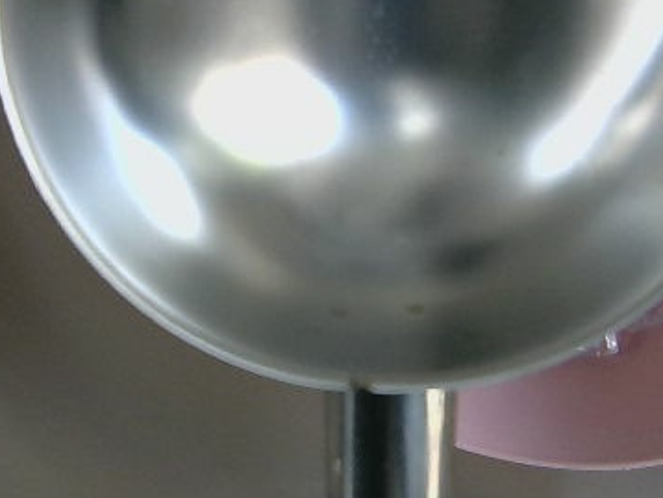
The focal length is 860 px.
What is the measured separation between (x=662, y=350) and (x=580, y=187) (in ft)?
0.81

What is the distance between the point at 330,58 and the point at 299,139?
1.4cm

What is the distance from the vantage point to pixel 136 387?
2.159 feet

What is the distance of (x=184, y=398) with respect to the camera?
0.64m

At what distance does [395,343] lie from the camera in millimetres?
112

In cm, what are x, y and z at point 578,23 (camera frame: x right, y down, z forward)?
(3.5, -3.2, 12.2)

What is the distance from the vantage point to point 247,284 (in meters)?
0.12

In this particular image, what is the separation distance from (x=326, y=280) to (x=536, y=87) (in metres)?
0.04

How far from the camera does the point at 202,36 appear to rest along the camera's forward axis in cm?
12.8

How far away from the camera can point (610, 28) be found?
120 mm

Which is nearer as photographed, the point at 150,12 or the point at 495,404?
the point at 150,12

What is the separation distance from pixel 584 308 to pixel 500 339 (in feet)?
0.04

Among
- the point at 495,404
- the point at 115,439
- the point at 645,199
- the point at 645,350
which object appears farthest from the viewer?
the point at 115,439

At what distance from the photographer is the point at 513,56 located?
0.407ft

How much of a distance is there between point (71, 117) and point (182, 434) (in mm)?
592

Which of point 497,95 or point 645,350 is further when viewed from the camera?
point 645,350

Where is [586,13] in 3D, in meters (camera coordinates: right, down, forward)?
(0.036, -0.034, 0.121)

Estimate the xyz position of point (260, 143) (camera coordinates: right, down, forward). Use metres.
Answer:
(-0.011, -0.016, 0.125)

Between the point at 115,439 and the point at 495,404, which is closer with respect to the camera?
the point at 495,404

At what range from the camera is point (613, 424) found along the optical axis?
0.35 metres

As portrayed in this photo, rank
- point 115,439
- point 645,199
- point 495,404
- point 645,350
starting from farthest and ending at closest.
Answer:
point 115,439 > point 495,404 > point 645,350 > point 645,199

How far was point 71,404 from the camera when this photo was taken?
0.73m

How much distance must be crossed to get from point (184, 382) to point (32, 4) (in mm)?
519
